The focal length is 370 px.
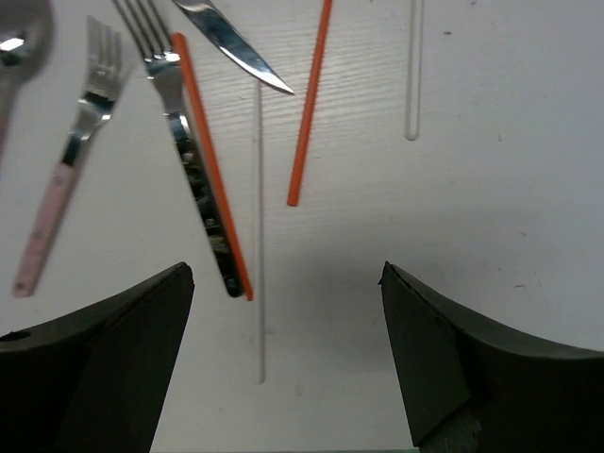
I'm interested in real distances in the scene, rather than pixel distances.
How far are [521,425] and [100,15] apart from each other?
30.7cm

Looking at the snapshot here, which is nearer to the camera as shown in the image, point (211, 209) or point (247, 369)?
point (211, 209)

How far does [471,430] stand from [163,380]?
9.4 centimetres

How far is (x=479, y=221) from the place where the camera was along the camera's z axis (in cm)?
24.8

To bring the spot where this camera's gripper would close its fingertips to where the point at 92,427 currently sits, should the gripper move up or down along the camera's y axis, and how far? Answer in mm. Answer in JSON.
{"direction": "down", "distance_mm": 27}

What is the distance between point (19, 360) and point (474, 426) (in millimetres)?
84

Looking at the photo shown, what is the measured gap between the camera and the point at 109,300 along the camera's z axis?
4.01 inches

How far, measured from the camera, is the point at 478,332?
0.08m

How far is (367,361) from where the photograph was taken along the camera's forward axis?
0.28 metres

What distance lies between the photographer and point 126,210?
0.885ft

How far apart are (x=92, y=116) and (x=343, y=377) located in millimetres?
263

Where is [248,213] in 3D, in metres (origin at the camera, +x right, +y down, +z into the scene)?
(-0.038, -0.013, 0.262)

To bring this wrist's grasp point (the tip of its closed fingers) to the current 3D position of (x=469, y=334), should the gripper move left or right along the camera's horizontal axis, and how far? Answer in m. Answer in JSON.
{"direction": "right", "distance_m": 0.043}

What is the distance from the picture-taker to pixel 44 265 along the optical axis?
11.20 inches

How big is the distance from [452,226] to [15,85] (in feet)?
1.05

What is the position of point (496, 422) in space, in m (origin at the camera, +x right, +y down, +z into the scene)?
(0.035, 0.034, 0.066)

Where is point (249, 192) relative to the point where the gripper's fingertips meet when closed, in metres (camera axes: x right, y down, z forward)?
(-0.031, -0.044, 0.109)

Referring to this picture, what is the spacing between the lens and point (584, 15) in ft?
0.72

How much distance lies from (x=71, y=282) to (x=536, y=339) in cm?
31.0

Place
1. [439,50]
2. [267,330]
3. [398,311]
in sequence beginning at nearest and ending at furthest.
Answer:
1. [398,311]
2. [439,50]
3. [267,330]

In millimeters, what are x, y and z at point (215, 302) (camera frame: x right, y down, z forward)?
(-65, 53, 278)

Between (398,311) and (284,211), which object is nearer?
(398,311)

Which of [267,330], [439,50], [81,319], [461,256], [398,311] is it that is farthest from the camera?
[267,330]

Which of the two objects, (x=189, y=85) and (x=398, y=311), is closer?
(x=398, y=311)

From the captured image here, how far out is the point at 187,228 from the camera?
0.27 metres

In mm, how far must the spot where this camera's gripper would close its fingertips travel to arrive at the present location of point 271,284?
124

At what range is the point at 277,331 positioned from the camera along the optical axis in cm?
27.8
